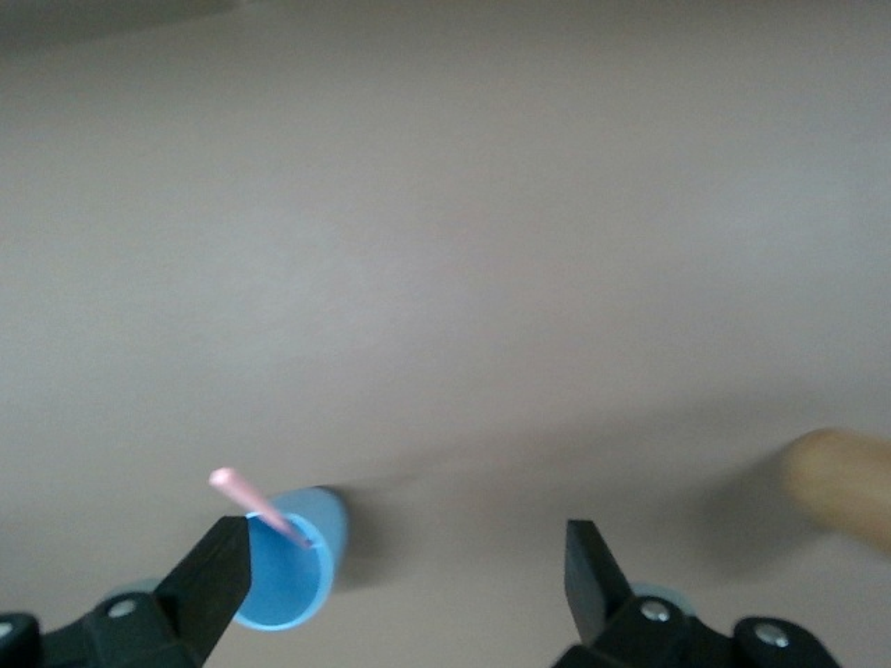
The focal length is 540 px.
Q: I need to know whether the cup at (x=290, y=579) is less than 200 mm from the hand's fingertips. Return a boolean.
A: False
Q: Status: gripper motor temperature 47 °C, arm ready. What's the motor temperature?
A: The gripper motor temperature is 47 °C.
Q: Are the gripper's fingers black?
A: Yes, both of the gripper's fingers are black.
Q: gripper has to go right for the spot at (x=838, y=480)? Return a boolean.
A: True
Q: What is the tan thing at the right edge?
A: A smooth, rounded object, possibly wooden
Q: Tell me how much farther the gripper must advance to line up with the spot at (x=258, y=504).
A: 152 mm.
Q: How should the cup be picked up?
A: Grip it gently by its sides and keep it steady so that nothing falls out.
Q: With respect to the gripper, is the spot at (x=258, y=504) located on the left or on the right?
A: Left.
